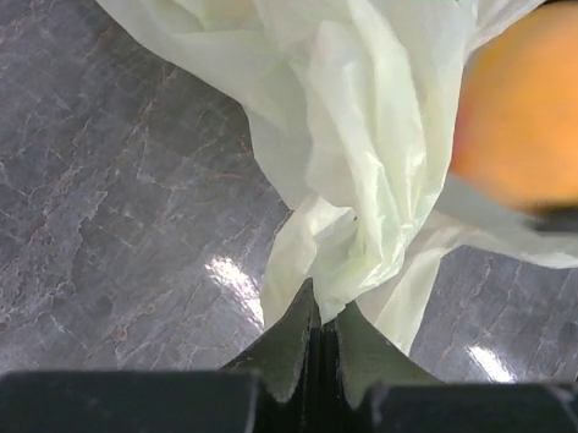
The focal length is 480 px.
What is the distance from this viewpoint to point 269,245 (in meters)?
0.36

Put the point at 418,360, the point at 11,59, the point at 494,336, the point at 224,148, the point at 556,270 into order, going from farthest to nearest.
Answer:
the point at 556,270 → the point at 494,336 → the point at 418,360 → the point at 224,148 → the point at 11,59

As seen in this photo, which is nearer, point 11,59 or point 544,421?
point 544,421

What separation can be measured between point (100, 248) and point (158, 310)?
0.176 feet

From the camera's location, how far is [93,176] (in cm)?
31.5

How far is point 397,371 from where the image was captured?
0.08m

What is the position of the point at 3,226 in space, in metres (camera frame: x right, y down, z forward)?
(-0.166, 0.006, 0.292)

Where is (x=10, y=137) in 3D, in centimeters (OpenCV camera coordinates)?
(-16.5, -4.7, 29.8)

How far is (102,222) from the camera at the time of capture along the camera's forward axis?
0.32 m

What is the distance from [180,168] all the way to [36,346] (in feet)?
0.46

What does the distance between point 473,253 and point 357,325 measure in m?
0.38

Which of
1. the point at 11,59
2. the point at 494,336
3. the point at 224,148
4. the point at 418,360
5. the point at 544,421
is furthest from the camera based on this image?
the point at 494,336

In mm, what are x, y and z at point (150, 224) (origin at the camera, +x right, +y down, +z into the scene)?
(-91, 5, 327)

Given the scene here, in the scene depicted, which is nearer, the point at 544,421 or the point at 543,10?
the point at 544,421

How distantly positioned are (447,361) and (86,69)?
37.1cm

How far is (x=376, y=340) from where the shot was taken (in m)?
0.10

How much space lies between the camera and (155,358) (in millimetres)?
321

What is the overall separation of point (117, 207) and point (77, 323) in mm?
76

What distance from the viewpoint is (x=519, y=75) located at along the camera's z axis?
5.76 inches

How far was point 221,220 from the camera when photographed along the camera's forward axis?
13.68 inches

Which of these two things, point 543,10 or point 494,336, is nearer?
point 543,10

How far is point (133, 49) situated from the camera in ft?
1.09
